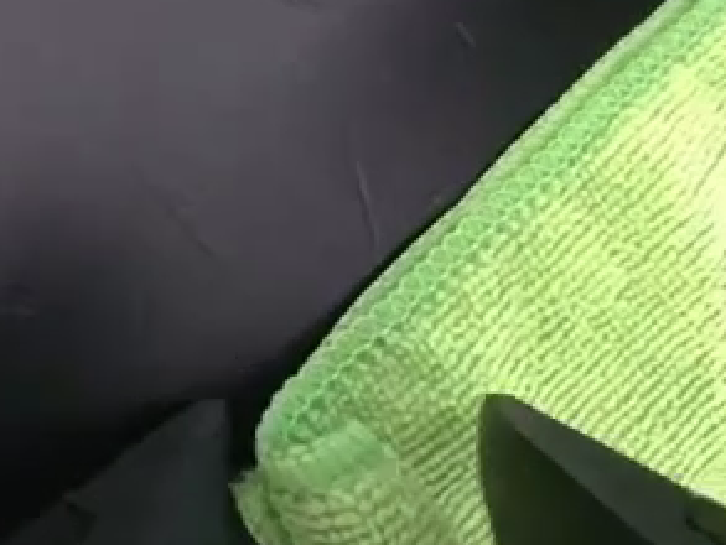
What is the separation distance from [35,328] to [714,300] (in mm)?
100

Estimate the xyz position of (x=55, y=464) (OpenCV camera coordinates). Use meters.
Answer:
(-0.037, 0.023, 0.093)

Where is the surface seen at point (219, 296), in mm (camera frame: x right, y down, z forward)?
(-19, 3, 101)

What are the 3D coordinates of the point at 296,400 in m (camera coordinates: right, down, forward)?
(-0.009, 0.016, 0.102)

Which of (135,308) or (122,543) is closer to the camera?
(122,543)

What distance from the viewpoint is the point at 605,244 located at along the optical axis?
121 millimetres

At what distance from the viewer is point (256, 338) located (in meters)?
0.103

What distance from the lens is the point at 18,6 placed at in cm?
9.2

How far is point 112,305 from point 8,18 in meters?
0.036

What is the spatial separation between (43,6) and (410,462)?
2.90 inches

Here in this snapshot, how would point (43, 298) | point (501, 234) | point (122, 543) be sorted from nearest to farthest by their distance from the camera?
point (122, 543) → point (43, 298) → point (501, 234)

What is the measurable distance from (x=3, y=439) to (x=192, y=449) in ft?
0.081

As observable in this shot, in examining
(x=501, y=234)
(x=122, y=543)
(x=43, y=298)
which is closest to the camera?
(x=122, y=543)

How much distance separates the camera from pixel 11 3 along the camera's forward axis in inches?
3.61

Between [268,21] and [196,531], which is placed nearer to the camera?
[196,531]

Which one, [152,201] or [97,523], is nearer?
[97,523]

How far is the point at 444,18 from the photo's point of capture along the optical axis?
0.379 feet

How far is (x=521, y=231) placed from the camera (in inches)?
4.50

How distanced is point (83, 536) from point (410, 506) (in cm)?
5.1

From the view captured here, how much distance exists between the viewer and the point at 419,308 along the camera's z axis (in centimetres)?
10.8

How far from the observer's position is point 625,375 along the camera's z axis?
0.122 meters

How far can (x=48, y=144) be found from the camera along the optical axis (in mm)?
93

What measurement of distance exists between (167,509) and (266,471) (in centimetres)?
3.0
